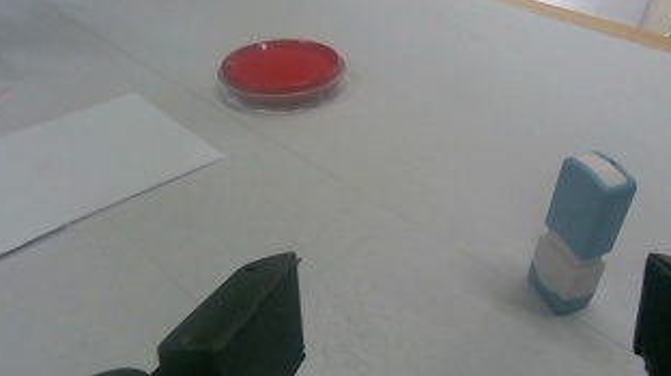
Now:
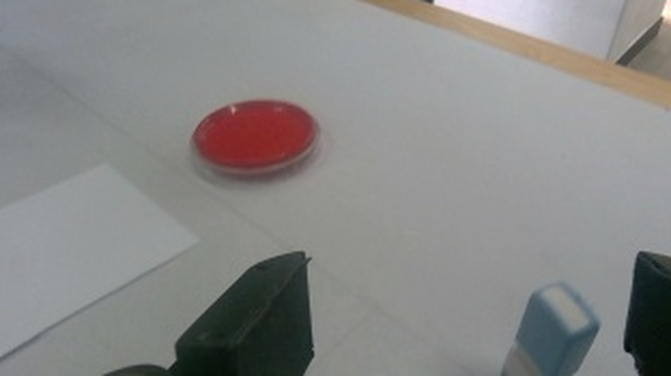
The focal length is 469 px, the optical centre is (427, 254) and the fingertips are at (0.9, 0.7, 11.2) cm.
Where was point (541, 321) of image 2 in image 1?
[573, 185]
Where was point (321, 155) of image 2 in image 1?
[347, 89]
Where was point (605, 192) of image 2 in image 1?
[635, 127]
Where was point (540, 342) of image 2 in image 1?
[572, 212]
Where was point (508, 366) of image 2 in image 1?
[537, 258]
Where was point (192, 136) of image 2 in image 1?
[219, 67]
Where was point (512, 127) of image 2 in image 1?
[540, 72]
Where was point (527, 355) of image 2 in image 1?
[557, 237]
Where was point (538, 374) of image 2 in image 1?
[569, 254]
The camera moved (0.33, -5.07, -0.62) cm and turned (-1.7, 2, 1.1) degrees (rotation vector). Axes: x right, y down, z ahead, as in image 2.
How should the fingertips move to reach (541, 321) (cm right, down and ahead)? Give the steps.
Same point in image 1: (573, 185)
Lens distortion: small
Without the rotation = (573, 185) rotated by (1.7, -2, -1.1) degrees = (554, 169)
Parallax in y = 169 − 321 = -152 px
Pixels from centre = 169 − 254 = -85 px
Depth = (focal length × move down − pixels from centre × move ahead) / parallax = (469 × (-5.07) − (-85) × (-0.62)) / (-152) = (-2377.83 − 52.7) / (-152) = -2430.53 / (-152) = 16.0 cm
Right of the camera = (x − centre x) × depth / focal length = (541 − 427) × 16.0 / 469 = 3.9 cm
Down from the camera = (y − centre y) × depth / focal length = (321 − 254) × 16.0 / 469 = 2.3 cm
From the fingertips = (right, down, depth) − fingertips = (3.9, 2.3, 16.0) − (0.9, 0.7, 11.2) = (3.0, 1.6, 4.8) cm
Would the fingertips close on that exact spot? no
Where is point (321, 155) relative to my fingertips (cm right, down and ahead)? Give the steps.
Same point in image 1: (347, 89)
Lens distortion: small
Without the rotation = (347, 89) rotated by (1.7, -2, -1.1) degrees = (326, 74)
Parallax in y = 74 − 155 = -81 px
Pixels from centre = 74 − 254 = -180 px
Depth = (focal length × move down − pixels from centre × move ahead) / parallax = (469 × (-5.07) − (-180) × (-0.62)) / (-81) = (-2377.83 − 111.6) / (-81) = -2489.43 / (-81) = 30.7 cm
Right of the camera = (x − centre x) × depth / focal length = (321 − 427) × 30.7 / 469 = -6.9 cm
Down from the camera = (y − centre y) × depth / focal length = (155 − 254) × 30.7 / 469 = -6.5 cm
From the fingertips = (right, down, depth) − fingertips = (-6.9, -6.5, 30.7) − (0.9, 0.7, 11.2) = (-7.8, -7.2, 19.5) cm
Would the fingertips close on that exact spot? no
